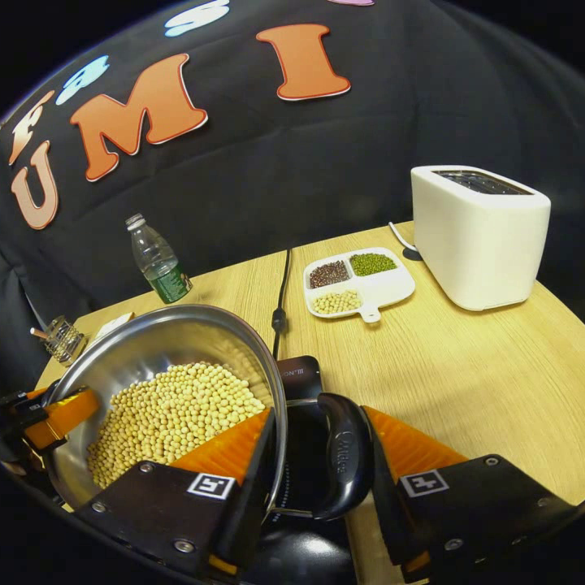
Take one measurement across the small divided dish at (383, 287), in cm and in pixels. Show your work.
True size ≈ 15.3 cm
Edges: (305, 295), (413, 278)
Size in the image = √((413 - 305)² + (295 - 278)²) = 109 px
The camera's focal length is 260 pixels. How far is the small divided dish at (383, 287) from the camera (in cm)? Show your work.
Depth = focal length · true size / size in the image = 260 · 15.3 / 109 = 36.5 cm
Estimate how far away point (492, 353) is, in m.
0.218
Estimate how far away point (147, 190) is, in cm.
48.2
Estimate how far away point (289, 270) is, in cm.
47.2
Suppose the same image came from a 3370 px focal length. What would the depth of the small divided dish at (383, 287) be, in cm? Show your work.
Depth = focal length · true size / size in the image = 3370 · 15.3 / 109 = 473.0 cm
